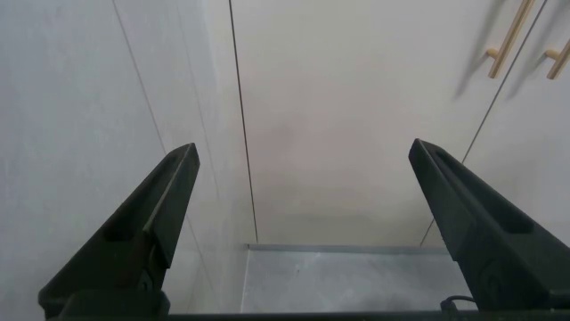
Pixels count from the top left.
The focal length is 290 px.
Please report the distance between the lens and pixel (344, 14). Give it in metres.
The camera is 0.450 m from pixel (344, 14).

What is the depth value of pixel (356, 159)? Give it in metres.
It's 0.658 m away.

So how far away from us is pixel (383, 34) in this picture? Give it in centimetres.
It's about 46.4 cm away.

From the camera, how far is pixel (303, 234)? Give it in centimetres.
About 84.3 cm.

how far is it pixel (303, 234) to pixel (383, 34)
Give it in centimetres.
My estimate is 56.8 cm.

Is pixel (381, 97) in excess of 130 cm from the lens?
No.

